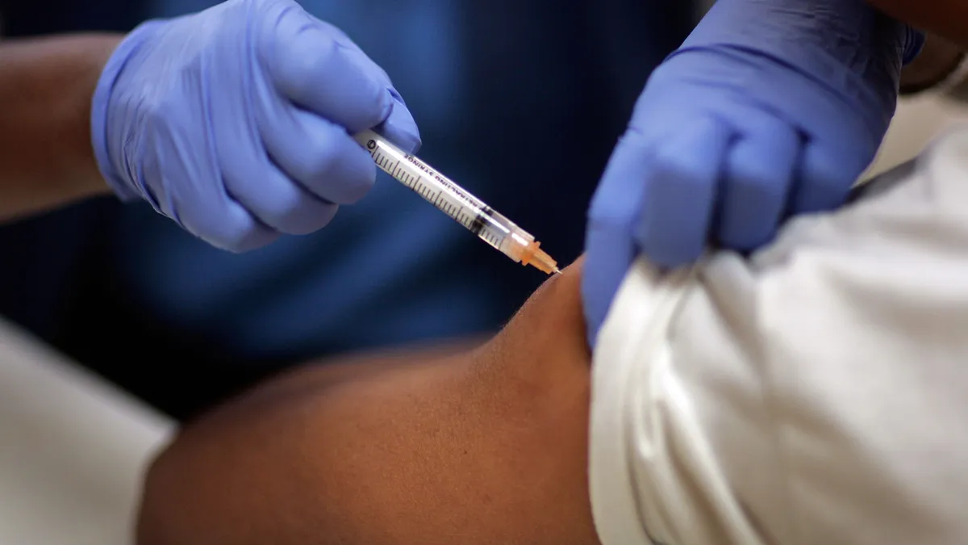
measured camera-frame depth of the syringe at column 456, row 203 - 30.4 centimeters
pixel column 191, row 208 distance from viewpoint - 31.1 centimeters
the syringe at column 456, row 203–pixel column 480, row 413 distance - 7.5 centimeters
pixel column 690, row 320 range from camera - 20.8 centimeters
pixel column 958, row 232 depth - 18.7 centimeters
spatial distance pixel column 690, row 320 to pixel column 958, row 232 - 5.5 centimeters
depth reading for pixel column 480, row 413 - 26.0 centimeters
